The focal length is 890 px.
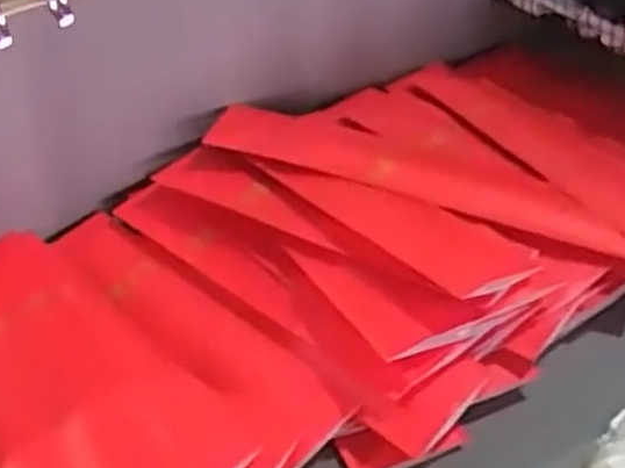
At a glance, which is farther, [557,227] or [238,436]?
[557,227]

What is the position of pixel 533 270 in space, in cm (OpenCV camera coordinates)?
(13.7, 2.1, 57.6)

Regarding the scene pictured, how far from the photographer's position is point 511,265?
57.3 centimetres

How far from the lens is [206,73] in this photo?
0.72m

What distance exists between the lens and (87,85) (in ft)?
2.15

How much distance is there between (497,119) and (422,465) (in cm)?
33.2

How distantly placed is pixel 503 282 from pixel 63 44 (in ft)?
1.13

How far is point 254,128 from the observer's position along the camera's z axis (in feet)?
2.40

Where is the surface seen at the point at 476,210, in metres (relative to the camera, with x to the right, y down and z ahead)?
(0.114, -0.018, 0.642)

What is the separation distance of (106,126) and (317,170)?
169 mm

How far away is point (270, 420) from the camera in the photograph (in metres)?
0.54

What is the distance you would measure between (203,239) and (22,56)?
0.18m

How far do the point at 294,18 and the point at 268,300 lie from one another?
0.872 feet

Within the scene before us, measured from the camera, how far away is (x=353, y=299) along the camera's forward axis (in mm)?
580

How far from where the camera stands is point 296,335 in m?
0.59

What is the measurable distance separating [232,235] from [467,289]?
0.18 m

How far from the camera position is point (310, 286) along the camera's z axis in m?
0.60

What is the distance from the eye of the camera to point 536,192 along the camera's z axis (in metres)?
0.67

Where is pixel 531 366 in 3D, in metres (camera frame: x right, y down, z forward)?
(0.136, 0.082, 0.588)
